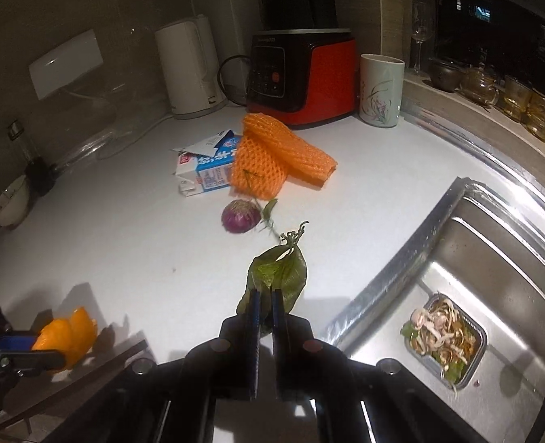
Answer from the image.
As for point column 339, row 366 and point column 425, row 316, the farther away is point column 425, row 316.
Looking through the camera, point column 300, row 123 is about 42.9 centimeters away.
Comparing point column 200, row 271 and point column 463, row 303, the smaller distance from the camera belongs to point column 200, row 271.
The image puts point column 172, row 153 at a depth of 43.9 centimeters.
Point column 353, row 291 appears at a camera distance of 21.7 centimeters.
